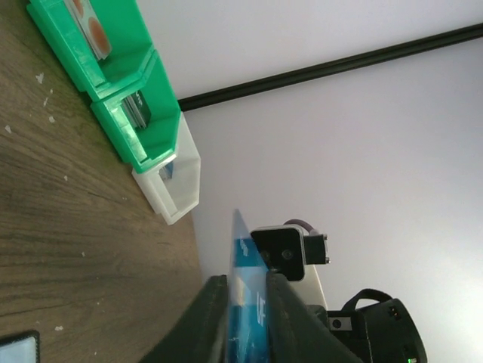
How much does the wrist need to advance for the fingertips to be even with the green plastic two-compartment bin at pixel (x=133, y=68)? Reply in plain English.

Looks like 0.364 metres.

Find the left/right offset of the green plastic two-compartment bin at pixel (x=133, y=68) relative to the tips of the gripper. Reply in plain English.

Approximately 0.155 metres to the left.

whats the distance to the blue card from the gripper fingers
Reply in plain English.

Around 0.016 metres, I'd say.

My camera shows the green plastic two-compartment bin at pixel (x=133, y=68); should I move up or down in this frame to point straight at it? Reply in plain English.

Up, in the image.

